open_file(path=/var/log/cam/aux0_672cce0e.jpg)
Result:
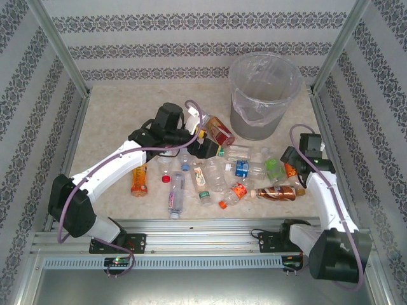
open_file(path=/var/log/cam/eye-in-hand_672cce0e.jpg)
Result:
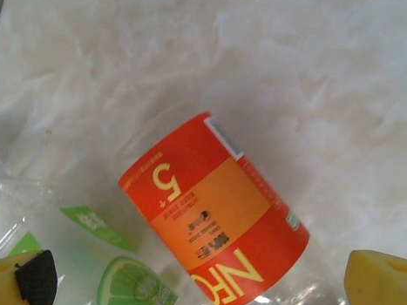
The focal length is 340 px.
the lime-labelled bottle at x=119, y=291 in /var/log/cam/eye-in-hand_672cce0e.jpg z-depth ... 15.2 cm
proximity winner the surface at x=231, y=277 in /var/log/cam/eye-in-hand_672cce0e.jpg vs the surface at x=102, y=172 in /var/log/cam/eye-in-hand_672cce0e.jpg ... The surface at x=231, y=277 in /var/log/cam/eye-in-hand_672cce0e.jpg
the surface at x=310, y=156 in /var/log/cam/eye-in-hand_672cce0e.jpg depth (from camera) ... 20.0 cm
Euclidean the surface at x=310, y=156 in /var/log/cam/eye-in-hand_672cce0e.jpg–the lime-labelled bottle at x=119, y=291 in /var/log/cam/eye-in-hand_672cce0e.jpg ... 12.5 cm
